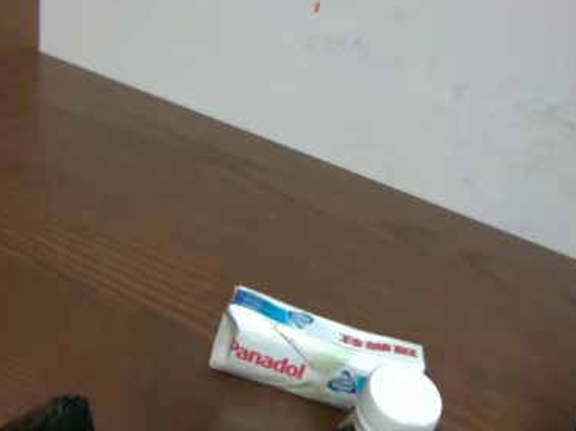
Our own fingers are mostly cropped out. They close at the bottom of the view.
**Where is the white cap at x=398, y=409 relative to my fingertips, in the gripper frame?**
28 mm to the right / 64 mm down / 66 mm forward

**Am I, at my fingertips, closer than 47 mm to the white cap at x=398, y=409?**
No

